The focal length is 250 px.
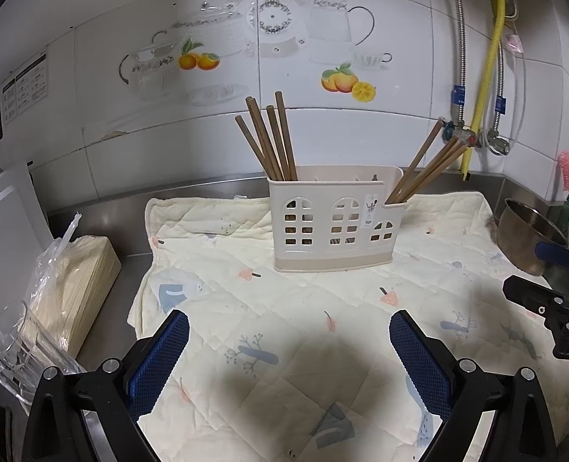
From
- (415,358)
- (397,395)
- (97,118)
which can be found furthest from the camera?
(97,118)

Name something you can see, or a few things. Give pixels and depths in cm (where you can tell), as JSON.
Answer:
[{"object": "clear glass", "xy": [19, 345]}, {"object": "cream utensil holder", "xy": [333, 227], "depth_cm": 33.0}, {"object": "steel bowl", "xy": [530, 236]}, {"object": "quilted mat", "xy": [287, 365], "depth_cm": 23.9}]

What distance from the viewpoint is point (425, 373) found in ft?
0.208

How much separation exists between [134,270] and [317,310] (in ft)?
1.070

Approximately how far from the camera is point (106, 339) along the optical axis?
0.261 metres

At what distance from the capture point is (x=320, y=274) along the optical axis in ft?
1.196

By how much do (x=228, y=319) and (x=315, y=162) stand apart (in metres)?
0.295

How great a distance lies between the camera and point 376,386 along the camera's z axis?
208 mm

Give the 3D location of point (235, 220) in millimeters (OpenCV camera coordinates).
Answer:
(-79, -17, 402)

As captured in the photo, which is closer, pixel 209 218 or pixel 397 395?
pixel 397 395

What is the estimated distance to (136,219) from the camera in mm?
392

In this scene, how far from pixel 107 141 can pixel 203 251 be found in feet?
0.885

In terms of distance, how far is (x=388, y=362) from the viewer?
0.230m

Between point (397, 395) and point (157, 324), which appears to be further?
point (157, 324)

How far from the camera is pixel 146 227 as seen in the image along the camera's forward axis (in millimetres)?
385

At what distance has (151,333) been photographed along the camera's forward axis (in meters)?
0.265

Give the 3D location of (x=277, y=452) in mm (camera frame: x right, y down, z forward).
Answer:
(-7, 195, 156)

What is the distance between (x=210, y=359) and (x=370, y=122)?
1.446ft
